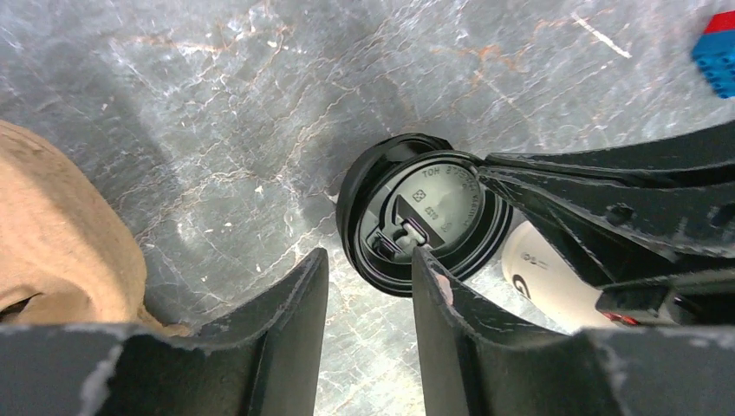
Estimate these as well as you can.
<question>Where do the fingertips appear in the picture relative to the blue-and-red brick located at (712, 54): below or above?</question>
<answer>below</answer>
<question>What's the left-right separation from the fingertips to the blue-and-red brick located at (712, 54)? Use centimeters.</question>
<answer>right 27.9 centimetres</answer>
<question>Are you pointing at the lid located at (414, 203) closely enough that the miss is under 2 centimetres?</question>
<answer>nope</answer>
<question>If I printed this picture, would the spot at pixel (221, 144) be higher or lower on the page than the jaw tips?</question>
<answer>higher</answer>
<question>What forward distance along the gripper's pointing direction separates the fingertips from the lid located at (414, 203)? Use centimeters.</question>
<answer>5.2 centimetres</answer>
